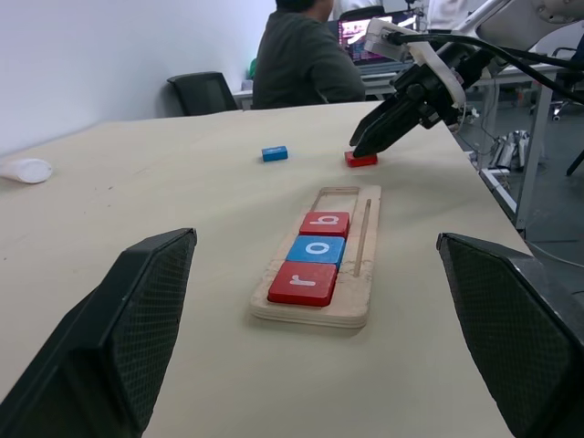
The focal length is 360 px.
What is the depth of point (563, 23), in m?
0.300
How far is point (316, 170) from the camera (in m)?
0.404
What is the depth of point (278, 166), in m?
0.430
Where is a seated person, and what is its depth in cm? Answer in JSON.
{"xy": [306, 58], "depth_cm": 92.8}
